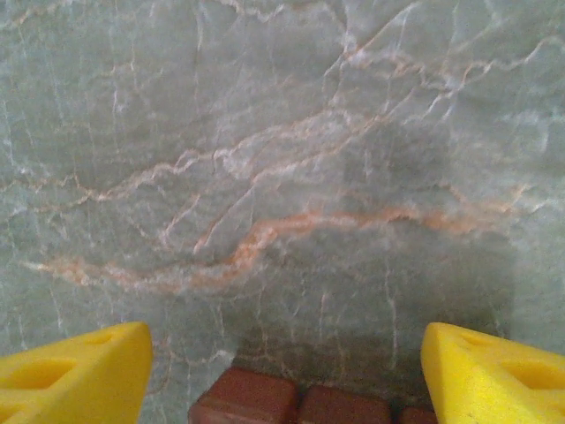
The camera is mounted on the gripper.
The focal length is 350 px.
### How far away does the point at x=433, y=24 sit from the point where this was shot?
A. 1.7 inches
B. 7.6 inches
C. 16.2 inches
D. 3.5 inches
D

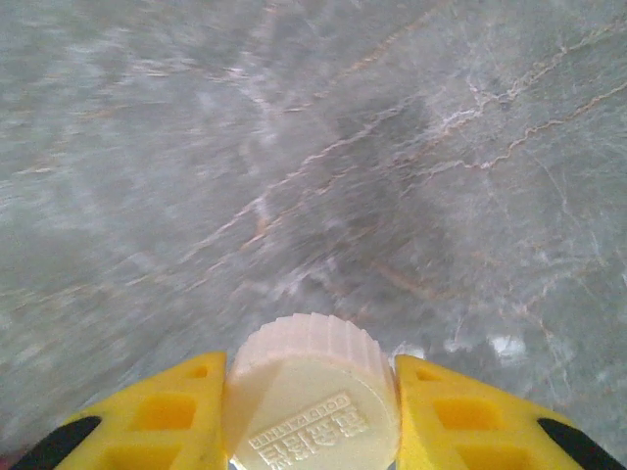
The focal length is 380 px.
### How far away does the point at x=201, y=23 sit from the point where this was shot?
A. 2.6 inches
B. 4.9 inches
B

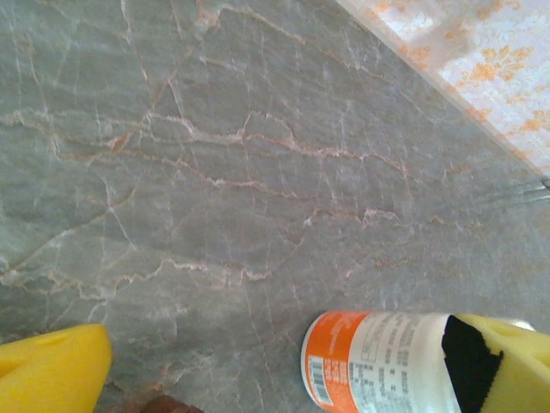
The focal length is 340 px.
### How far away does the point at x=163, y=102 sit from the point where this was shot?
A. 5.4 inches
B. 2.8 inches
A

